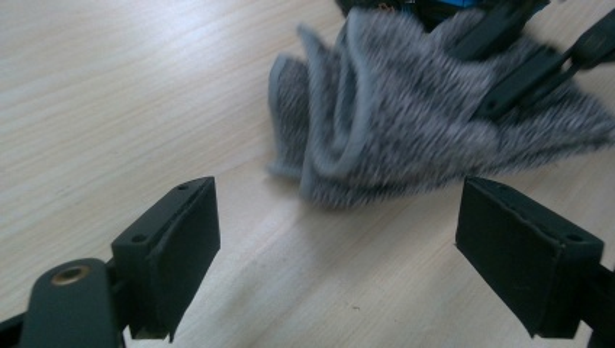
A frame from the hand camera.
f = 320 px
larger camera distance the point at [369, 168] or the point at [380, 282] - The point at [380, 282]
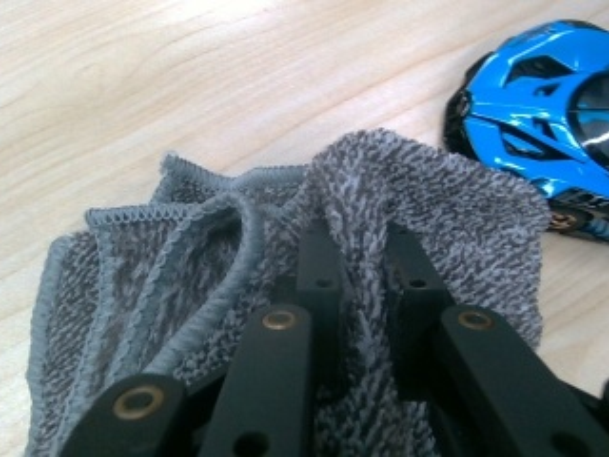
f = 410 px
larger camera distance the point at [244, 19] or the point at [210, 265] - The point at [244, 19]
